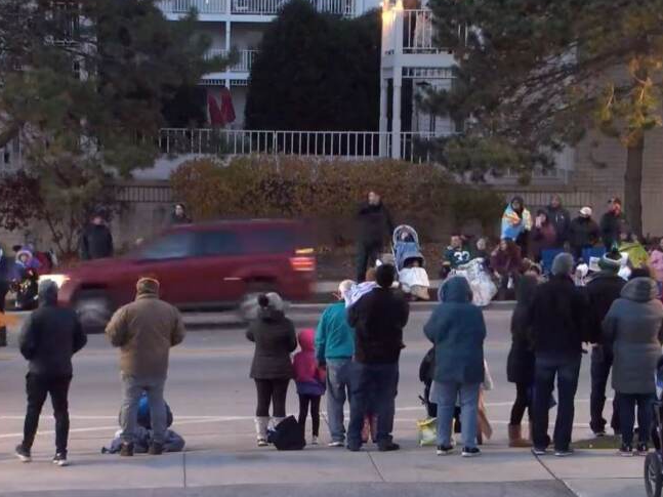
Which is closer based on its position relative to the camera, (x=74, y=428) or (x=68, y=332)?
(x=68, y=332)

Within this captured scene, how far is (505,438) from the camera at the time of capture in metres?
12.6

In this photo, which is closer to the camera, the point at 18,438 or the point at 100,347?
the point at 18,438

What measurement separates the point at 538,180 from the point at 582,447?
60.4ft

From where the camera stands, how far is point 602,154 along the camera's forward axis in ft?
97.7

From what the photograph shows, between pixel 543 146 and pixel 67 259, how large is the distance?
10.4 m

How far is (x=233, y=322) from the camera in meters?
20.6

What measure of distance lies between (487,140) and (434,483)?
1579 centimetres

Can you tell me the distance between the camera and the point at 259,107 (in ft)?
141

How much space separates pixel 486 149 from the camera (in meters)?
24.7

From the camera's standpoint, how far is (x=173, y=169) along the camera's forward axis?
28235 mm

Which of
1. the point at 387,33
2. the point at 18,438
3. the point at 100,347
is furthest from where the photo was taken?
the point at 387,33

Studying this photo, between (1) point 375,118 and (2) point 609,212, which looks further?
(1) point 375,118

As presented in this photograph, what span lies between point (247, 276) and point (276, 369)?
26.0 ft

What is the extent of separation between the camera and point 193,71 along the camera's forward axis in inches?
984

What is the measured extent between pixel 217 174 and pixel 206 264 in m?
7.72

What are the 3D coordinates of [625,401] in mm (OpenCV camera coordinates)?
(2474, 1285, 10844)

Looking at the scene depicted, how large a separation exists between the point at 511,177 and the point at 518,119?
2815mm

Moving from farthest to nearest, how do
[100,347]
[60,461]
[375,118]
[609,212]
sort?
[375,118]
[609,212]
[100,347]
[60,461]

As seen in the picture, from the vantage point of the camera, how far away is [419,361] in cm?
1713

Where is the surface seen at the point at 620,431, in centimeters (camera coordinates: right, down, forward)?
(257, 163, 1145)

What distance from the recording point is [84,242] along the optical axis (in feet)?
77.5

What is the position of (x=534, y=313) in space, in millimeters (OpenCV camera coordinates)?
(1702, 542, 10778)
